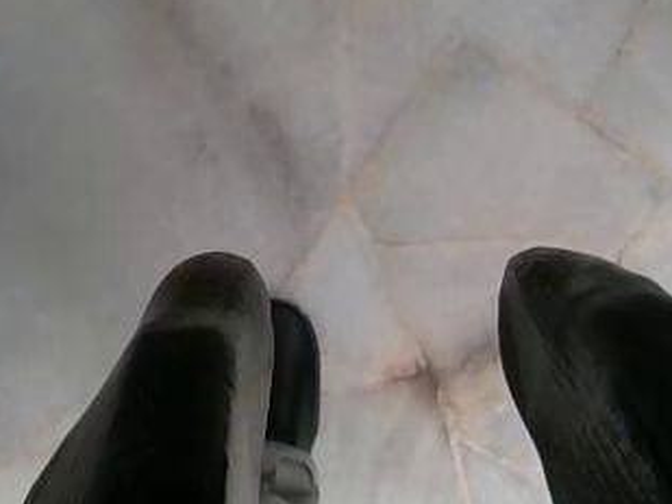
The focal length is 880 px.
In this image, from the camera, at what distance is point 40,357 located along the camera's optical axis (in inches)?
25.02

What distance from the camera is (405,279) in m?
0.641

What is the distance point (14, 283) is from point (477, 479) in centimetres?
36.5

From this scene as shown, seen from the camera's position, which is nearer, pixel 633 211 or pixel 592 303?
pixel 592 303

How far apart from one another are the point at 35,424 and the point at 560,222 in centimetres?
40.8

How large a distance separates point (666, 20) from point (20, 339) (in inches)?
20.63

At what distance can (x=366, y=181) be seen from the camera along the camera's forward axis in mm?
638

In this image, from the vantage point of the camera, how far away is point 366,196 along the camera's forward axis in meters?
0.638

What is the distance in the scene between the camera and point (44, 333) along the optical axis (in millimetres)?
635

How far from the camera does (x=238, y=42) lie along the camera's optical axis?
63.1 centimetres

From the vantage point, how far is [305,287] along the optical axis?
0.639 meters

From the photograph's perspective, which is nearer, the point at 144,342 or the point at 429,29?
the point at 144,342

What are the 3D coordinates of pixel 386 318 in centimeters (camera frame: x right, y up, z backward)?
(3.6, -4.7, -64.1)

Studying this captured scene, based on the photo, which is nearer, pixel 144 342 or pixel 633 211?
pixel 144 342

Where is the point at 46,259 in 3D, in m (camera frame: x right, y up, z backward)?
(-0.211, -0.005, -0.632)

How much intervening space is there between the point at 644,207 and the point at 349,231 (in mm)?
215

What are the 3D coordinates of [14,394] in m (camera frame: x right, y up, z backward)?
(-0.235, -0.104, -0.636)

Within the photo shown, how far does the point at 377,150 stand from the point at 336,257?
83 mm

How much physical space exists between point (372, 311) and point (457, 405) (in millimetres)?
91

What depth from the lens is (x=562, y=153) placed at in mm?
642

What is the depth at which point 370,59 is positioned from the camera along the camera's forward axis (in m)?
0.635
